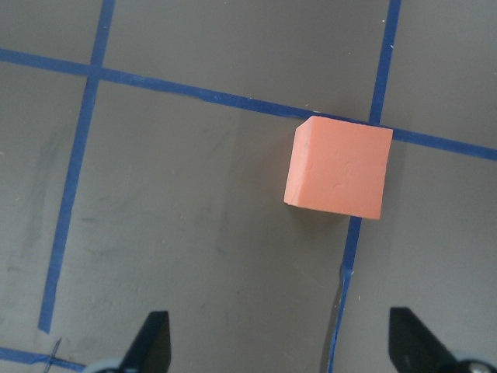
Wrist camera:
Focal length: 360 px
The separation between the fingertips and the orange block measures 118 mm.
